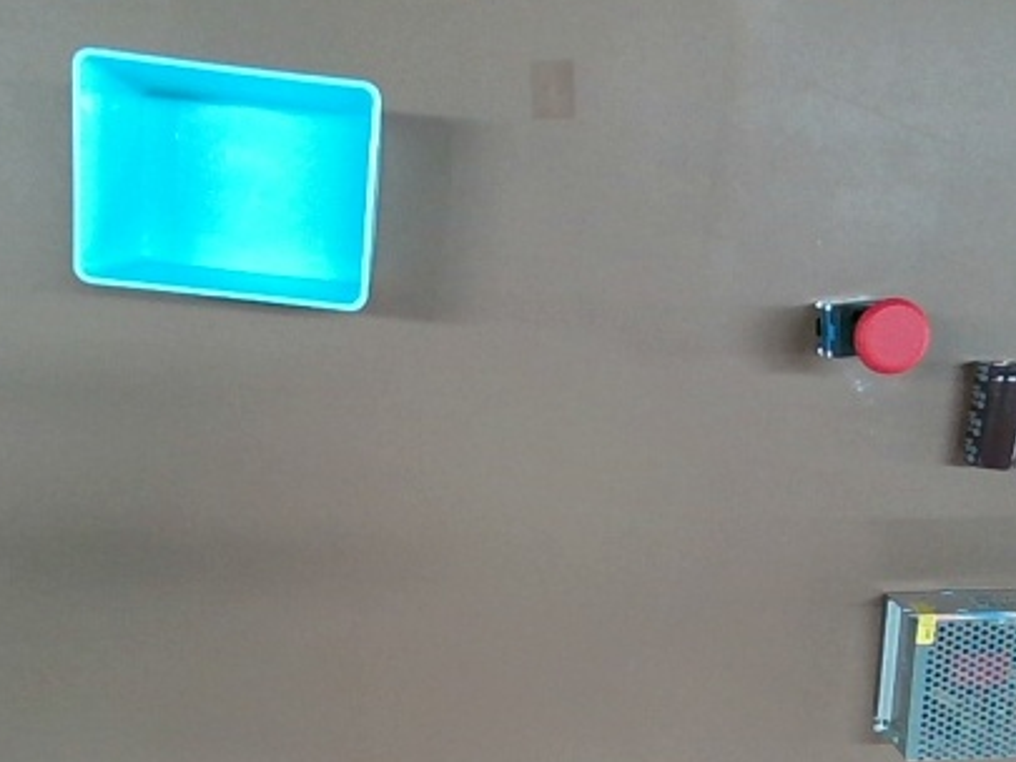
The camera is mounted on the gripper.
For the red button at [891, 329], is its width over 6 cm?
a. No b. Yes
a.
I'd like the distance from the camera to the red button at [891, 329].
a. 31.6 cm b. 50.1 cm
b.
